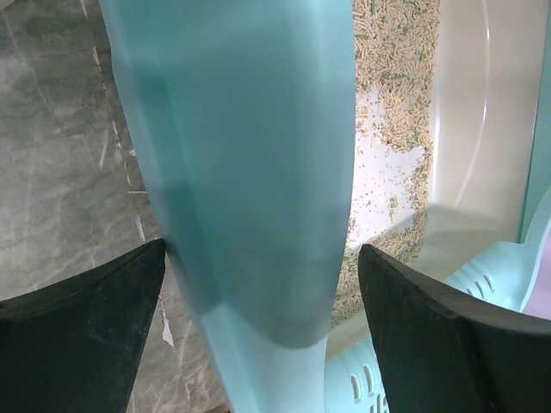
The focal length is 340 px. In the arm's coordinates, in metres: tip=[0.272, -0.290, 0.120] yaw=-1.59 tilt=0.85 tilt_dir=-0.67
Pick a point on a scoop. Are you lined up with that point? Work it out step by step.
Scoop: pixel (500, 275)
Where the gripper would land if lowered vertically: (260, 248)
Offset right in the picture ~ 0.261 m
Offset up in the picture ~ -0.079 m
Picture right, in the arm's axes = (cos(yaw), sin(yaw)) = (cos(-1.59), sin(-1.59)) = (-0.019, -1.000)
Picture up, in the arm's axes = (-sin(yaw), cos(yaw)) = (1.000, -0.019)
Move = offset right * picture right + offset up * picture up = 0.261 * (-0.019, -1.000) + (-0.079) * (1.000, -0.019) = (-0.084, -0.259) m
New position = tip + move = (0.272, -0.290) + (-0.084, -0.259) = (0.188, -0.549) m
Distance to move = sqrt((-0.084)**2 + (-0.259)**2) = 0.272 m
Lined up (within 0.02 m)? 0.272 >= 0.02, so no
